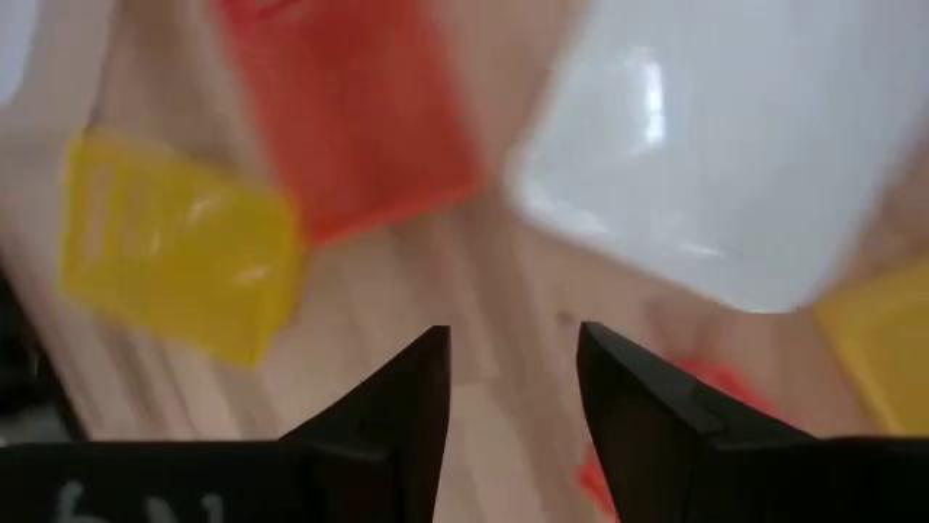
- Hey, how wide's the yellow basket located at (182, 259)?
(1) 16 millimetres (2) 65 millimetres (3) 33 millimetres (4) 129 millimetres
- 4
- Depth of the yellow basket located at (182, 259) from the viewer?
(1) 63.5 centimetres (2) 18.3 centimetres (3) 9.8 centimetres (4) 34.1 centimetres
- 4
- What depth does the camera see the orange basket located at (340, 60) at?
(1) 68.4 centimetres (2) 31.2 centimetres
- 2
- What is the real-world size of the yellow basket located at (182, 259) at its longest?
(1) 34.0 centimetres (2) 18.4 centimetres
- 2
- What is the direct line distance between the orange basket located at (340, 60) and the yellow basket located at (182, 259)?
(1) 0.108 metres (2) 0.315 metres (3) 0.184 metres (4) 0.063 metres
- 3
